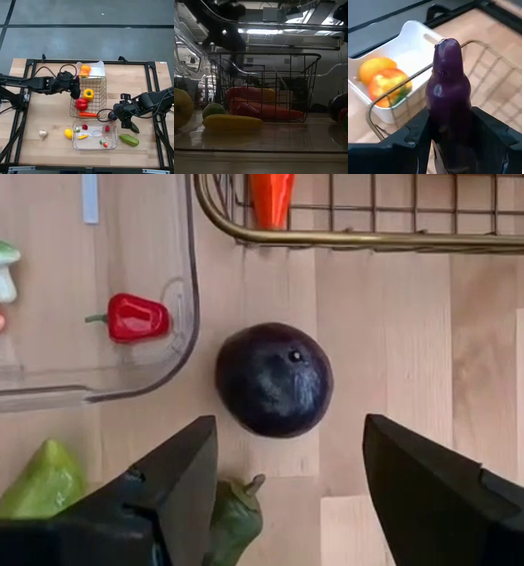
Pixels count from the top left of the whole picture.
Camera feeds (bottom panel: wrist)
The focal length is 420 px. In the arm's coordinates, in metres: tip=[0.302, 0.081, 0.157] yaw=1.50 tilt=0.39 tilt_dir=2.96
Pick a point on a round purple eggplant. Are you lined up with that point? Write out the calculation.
Round purple eggplant: at (275, 379)
Spot straight below the gripper: (258, 415)
Offset right in the picture ≈ 0.009 m
Offset up in the picture ≈ 0.020 m
Picture right, in the arm's axes = (cos(yaw), sin(yaw)) = (cos(1.50), sin(1.50)) = (0.071, 0.997)
Picture up, in the arm's axes = (-sin(yaw), cos(yaw)) = (-0.997, 0.071)
Move = offset right * picture right + offset up * picture up = 0.009 * (0.071, 0.997) + 0.020 * (-0.997, 0.071) = (-0.019, 0.010) m
New position = tip + move = (0.302, 0.081) + (-0.019, 0.010) = (0.283, 0.091) m
Length of the move = sqrt((-0.019)^2 + 0.010^2) = 0.021 m
Lined up (within 0.02 m)? 0.021 >= 0.02, so no
